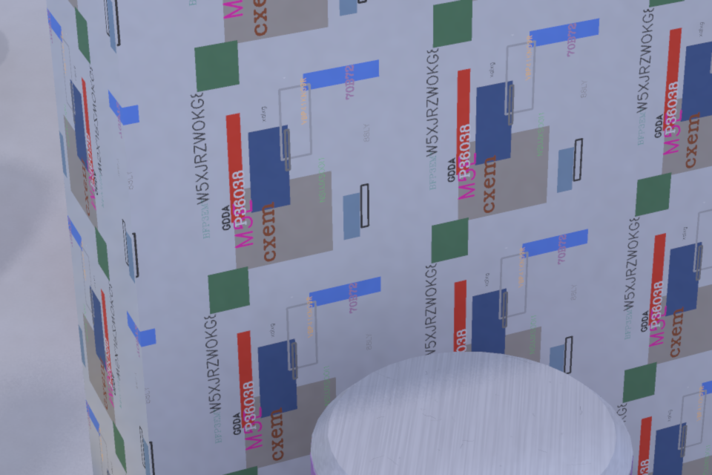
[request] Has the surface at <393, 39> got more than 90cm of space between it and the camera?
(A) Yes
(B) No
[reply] B
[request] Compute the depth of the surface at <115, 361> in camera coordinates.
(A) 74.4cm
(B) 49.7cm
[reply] B
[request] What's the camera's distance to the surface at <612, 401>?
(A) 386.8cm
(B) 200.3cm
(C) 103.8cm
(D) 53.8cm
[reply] D
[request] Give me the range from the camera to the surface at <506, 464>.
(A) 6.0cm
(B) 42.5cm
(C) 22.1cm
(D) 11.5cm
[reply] B
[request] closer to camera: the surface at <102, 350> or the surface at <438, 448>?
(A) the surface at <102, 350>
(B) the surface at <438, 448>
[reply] B
